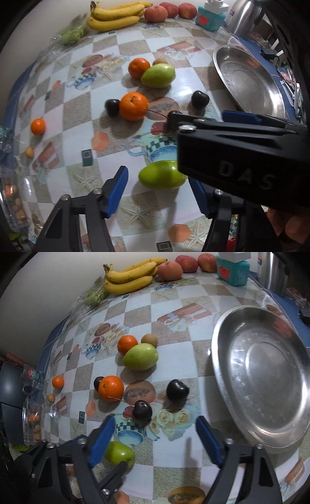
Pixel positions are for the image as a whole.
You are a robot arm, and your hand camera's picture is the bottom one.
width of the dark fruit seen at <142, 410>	2.6 cm.
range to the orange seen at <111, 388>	16.0 cm.
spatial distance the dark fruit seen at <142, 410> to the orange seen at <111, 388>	5.4 cm.
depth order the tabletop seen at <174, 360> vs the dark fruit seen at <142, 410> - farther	The tabletop.
